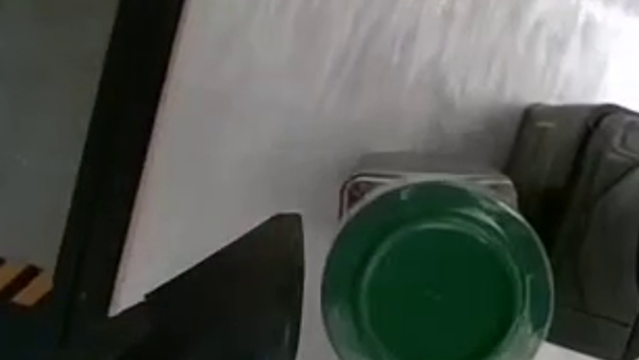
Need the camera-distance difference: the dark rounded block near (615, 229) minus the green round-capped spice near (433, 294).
Roughly 0.034 m farther from the camera.

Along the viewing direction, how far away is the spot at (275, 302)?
Somewhere near 0.092 m.

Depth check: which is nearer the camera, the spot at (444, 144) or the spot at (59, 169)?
Going with the spot at (444, 144).

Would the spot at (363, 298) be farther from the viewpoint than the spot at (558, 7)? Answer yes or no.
no

